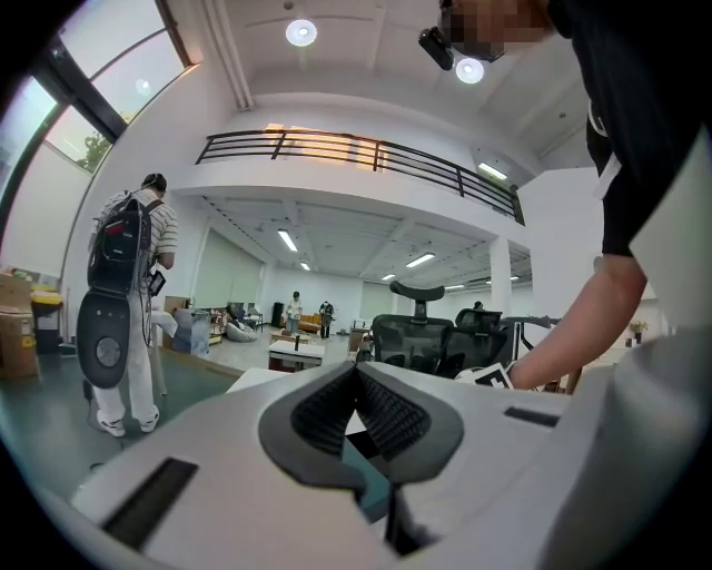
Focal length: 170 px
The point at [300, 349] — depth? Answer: 1.85 m
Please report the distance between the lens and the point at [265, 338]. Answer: 4.61 m
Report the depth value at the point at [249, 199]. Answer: 2.48 m
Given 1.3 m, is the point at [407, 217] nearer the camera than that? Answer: no
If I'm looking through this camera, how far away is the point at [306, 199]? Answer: 2.19 m
